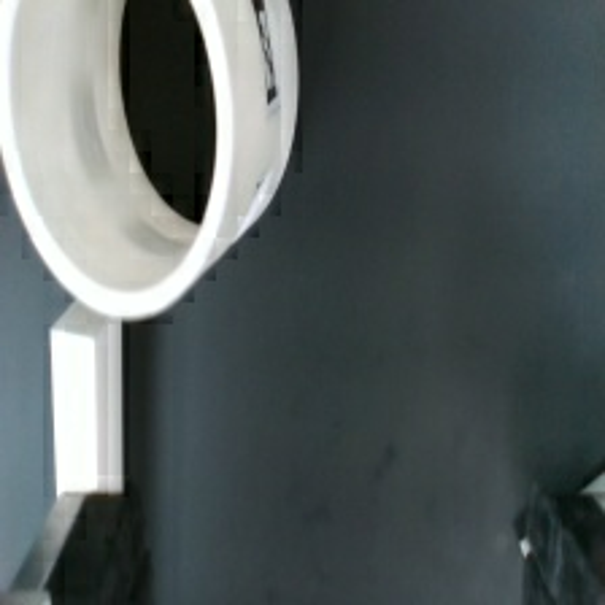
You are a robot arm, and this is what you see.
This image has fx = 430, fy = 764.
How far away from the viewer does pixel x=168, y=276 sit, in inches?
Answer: About 4.7 inches.
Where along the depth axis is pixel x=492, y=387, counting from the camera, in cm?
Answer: About 23.3 centimeters.
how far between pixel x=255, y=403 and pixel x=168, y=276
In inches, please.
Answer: About 4.9 inches.
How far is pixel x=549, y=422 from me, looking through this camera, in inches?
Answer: About 9.3 inches.
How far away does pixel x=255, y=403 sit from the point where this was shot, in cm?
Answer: About 23.7 centimeters.
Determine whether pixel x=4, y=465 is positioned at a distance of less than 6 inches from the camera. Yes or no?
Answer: No.
